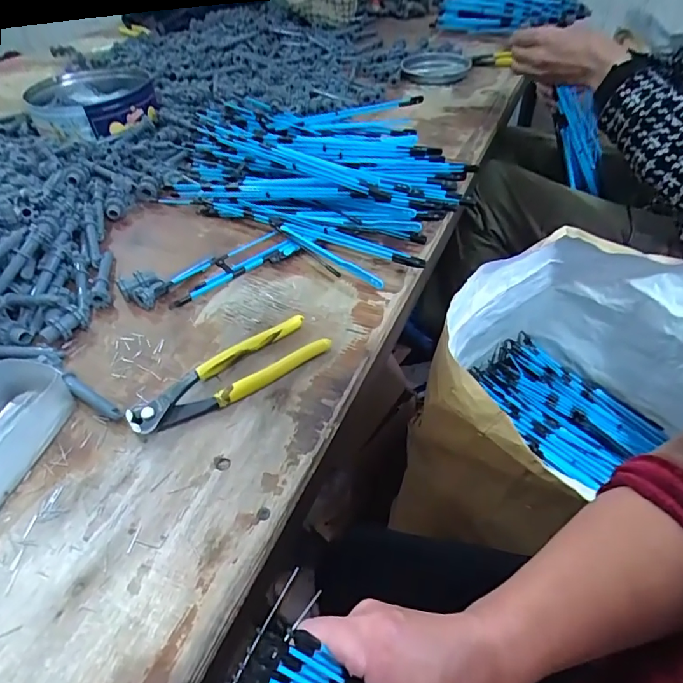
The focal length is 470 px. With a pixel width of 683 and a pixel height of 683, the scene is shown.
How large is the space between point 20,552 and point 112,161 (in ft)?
1.750

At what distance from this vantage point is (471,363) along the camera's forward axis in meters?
0.764

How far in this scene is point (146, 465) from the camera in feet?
1.113

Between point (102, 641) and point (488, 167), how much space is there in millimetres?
780

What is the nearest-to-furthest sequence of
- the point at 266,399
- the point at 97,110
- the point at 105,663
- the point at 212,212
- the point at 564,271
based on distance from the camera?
the point at 105,663 < the point at 266,399 < the point at 212,212 < the point at 564,271 < the point at 97,110

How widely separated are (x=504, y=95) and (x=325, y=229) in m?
0.513

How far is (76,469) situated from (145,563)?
96 mm

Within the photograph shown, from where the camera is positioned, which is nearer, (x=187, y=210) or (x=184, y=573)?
(x=184, y=573)

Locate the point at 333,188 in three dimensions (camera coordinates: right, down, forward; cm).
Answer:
(-0.9, -16.6, 51.6)

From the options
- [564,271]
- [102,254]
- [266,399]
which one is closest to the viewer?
[266,399]

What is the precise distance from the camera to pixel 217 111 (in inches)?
30.54

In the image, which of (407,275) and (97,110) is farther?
(97,110)

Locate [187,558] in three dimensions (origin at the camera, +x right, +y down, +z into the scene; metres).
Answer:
(-0.094, 0.132, 0.290)

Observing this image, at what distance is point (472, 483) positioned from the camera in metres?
0.559

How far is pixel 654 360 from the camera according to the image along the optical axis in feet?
2.143

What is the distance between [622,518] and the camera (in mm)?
282

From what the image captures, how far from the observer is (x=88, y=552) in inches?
11.66

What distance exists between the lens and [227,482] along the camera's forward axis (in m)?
0.324

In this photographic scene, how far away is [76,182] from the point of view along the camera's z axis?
0.615 metres

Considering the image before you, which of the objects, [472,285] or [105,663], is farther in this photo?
[472,285]

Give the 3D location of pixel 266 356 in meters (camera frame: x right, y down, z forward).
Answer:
(-0.067, 0.013, 0.422)

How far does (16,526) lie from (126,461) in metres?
0.074

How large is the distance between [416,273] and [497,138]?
16.00 inches
